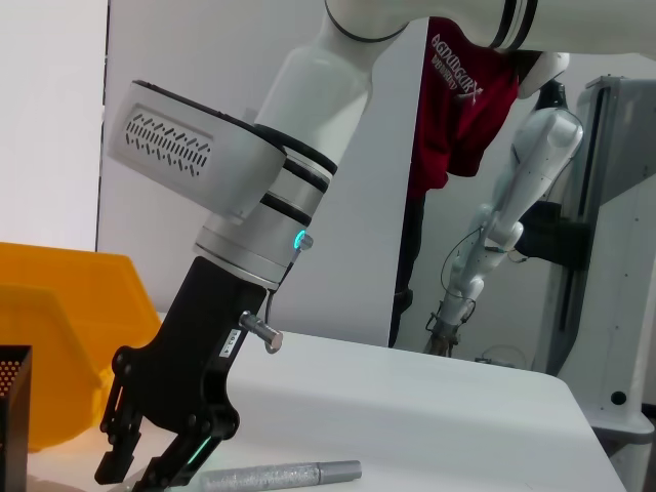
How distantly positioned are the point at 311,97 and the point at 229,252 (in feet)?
0.33

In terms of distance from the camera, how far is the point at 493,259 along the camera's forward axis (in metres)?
1.91

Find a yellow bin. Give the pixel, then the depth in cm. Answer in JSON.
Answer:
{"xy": [52, 338], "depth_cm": 40.8}

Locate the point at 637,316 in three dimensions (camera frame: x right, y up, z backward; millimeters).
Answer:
(922, -198, -1842)

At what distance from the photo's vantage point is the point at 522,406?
2.041 ft

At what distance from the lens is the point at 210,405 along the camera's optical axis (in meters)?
0.33

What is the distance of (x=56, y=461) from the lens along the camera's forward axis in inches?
16.77

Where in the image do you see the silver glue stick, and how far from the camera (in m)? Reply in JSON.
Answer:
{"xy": [283, 476], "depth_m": 0.418}

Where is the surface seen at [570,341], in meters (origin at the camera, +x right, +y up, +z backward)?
(0.792, -0.297, -2.000)

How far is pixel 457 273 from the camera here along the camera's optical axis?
6.516ft

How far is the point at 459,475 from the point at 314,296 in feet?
1.25

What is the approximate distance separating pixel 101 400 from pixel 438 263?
84.46 inches

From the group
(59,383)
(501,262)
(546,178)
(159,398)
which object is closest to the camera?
(159,398)

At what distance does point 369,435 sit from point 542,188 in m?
1.44

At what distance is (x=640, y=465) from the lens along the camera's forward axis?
187.9 centimetres

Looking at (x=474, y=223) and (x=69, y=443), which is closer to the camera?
(x=69, y=443)

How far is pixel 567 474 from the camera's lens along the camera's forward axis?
1.600ft

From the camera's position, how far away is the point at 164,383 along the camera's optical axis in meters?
0.34

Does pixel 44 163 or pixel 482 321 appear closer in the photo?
pixel 44 163
